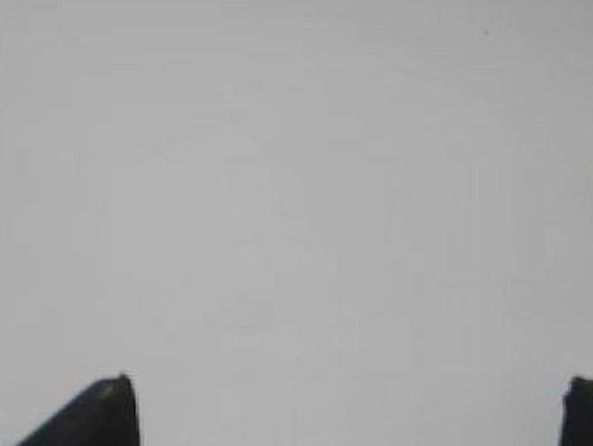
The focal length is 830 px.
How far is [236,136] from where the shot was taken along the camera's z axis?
516 mm

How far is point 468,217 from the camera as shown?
47.7 centimetres

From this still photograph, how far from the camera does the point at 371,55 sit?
0.586m

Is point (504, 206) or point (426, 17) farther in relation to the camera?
point (426, 17)

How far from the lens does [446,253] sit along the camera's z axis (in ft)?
1.500

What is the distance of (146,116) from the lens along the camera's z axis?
1.727ft

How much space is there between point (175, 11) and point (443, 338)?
0.331 metres

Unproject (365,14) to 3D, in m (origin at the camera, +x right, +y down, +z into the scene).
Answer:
(0.052, -0.156, 0.622)

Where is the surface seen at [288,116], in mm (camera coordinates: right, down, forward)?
(-5, -69, 534)

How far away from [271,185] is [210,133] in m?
0.060

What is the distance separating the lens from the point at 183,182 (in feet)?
1.591

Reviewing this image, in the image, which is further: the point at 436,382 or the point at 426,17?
the point at 426,17

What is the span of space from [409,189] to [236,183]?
10.2 centimetres

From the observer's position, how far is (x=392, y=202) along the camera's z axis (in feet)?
1.584

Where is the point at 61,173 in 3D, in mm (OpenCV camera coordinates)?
(-134, -28, 485)

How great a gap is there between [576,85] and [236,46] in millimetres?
240

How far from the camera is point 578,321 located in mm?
429

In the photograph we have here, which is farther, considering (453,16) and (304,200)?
(453,16)

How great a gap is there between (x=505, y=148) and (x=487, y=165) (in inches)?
0.89

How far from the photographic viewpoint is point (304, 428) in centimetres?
37.7
